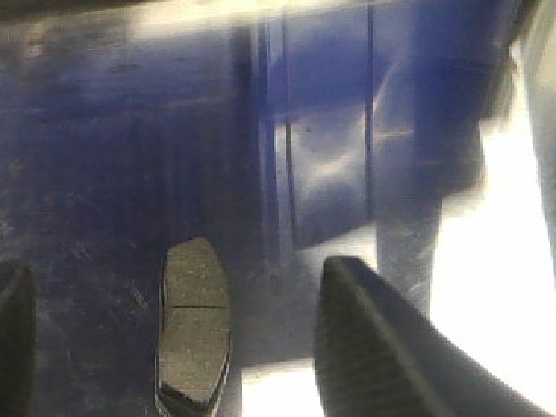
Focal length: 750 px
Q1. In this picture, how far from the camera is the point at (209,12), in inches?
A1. 24.9 in

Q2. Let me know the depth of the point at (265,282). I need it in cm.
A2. 41.1 cm

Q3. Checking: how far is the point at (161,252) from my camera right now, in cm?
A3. 41.4 cm

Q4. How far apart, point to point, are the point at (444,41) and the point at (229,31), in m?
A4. 0.180 m

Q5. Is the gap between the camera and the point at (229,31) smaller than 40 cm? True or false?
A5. False

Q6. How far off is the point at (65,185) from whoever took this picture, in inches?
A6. 17.4 in

